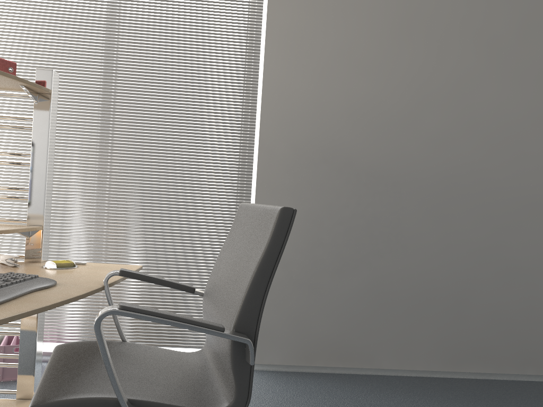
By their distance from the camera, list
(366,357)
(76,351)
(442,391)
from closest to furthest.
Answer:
(76,351), (442,391), (366,357)

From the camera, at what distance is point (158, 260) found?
117 inches

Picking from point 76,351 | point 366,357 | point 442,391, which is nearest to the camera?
point 76,351

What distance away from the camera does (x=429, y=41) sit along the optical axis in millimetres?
3011

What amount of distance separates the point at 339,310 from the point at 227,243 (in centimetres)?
153

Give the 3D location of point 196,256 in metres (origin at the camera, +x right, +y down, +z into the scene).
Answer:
(-0.48, 0.34, 2.99)

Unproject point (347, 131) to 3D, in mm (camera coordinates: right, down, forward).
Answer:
(479, -459, 2980)

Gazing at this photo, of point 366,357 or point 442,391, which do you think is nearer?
point 442,391

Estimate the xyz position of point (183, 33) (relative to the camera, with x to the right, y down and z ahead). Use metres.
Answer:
(-0.56, -1.08, 2.98)

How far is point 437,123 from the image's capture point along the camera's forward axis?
9.91 ft

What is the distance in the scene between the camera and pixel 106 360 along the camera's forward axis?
1120mm

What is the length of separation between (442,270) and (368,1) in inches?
70.1

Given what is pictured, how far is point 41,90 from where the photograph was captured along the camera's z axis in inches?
77.1

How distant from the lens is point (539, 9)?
3.06 m

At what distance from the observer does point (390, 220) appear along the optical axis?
118 inches

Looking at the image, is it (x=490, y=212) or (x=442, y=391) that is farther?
(x=490, y=212)

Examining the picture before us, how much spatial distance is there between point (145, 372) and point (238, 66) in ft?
6.97

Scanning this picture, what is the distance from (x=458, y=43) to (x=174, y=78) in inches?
72.2

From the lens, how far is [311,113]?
2.96 meters

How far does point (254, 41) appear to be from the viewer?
301 cm

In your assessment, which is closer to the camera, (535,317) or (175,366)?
(175,366)

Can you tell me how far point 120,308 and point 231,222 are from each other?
1.89 m

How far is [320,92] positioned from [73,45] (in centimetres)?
157
